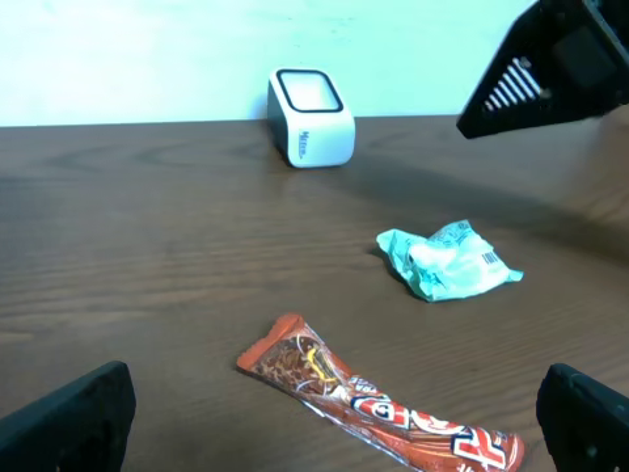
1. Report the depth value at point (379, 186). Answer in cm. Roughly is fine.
Its depth is about 52 cm.
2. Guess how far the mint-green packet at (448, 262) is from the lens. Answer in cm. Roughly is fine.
The depth is 37 cm.
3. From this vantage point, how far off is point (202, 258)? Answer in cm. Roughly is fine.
Maybe 37 cm.
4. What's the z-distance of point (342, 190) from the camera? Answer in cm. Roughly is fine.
It's about 50 cm away.
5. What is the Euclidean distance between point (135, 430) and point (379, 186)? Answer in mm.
Roughly 368 mm in a straight line.
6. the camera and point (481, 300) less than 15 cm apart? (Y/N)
N
